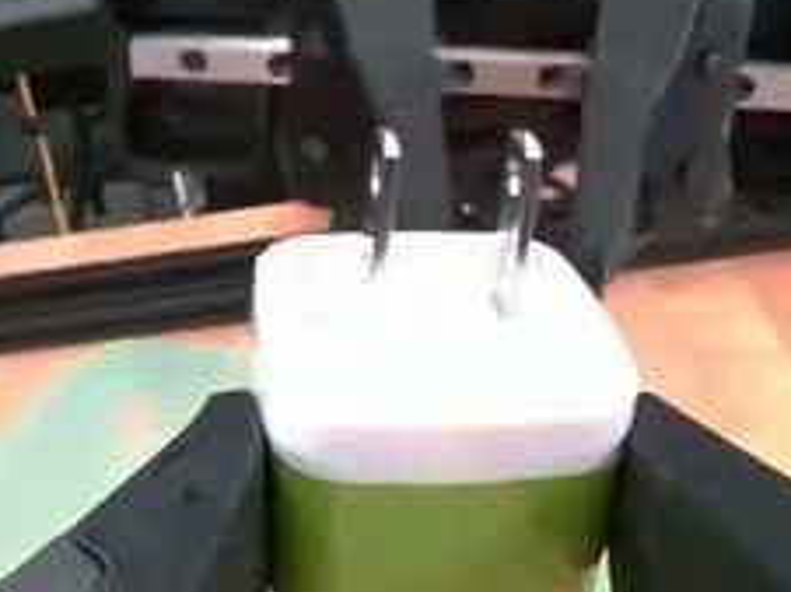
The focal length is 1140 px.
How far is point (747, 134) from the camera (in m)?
0.25
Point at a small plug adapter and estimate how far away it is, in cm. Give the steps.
Pixel: (442, 471)
Edges: (266, 444), (626, 431)
Size in pixels = √((626 − 266)² + (444 − 431)²) = 360 px
Physical size ≈ 2.9 cm
Distance = focal length × physical size / size in pixels = 1140 × 2.9 / 360 = 9.2 cm
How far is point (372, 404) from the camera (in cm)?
9.0
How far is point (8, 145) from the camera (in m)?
2.50
